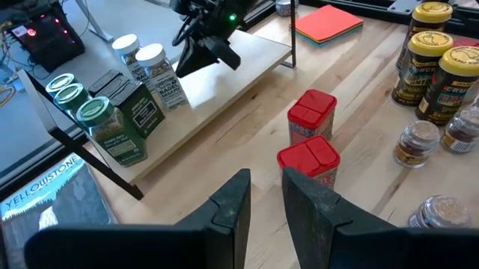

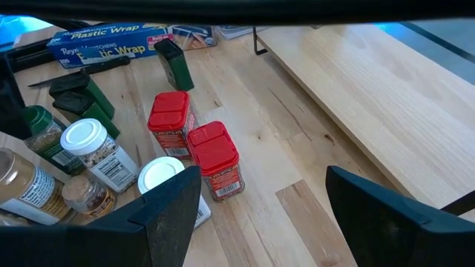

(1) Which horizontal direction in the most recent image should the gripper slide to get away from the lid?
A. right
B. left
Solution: A. right
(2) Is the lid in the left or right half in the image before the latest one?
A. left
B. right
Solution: B. right
